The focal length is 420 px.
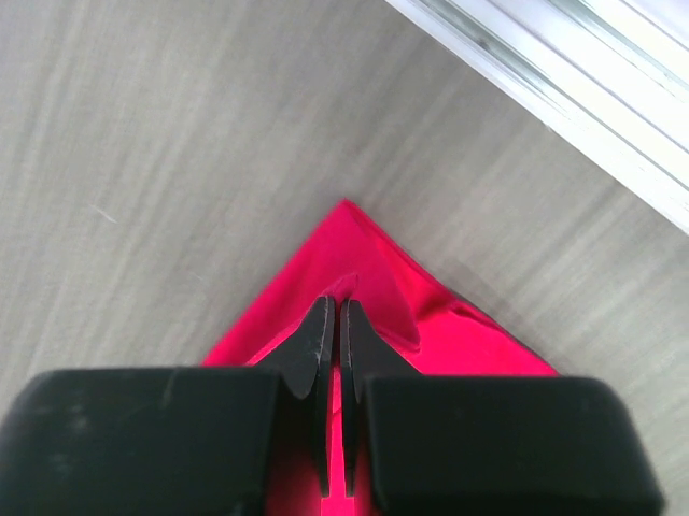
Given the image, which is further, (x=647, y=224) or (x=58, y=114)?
(x=58, y=114)

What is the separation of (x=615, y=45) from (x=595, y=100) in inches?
0.82

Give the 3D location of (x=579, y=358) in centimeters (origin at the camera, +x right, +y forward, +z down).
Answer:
(11.4, 20.4, 4.9)

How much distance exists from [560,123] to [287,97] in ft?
0.40

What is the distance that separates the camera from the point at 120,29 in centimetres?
21.1

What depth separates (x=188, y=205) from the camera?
230 mm

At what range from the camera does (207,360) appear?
0.841 feet

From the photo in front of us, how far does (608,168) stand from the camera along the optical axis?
0.588 feet

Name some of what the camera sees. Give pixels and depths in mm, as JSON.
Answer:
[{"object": "shirt", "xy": [371, 253], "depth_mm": 208}]

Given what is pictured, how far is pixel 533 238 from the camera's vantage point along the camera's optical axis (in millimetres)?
193

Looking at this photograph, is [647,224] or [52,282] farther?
[52,282]

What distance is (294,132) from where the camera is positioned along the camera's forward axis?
0.20 metres

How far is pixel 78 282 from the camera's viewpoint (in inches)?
10.41

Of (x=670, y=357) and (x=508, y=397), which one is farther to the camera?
(x=670, y=357)

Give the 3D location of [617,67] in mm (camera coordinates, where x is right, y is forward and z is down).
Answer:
(110, 169, -77)

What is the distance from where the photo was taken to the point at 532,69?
0.576 ft

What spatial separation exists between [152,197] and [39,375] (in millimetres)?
173

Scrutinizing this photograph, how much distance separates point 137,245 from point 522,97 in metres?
0.22
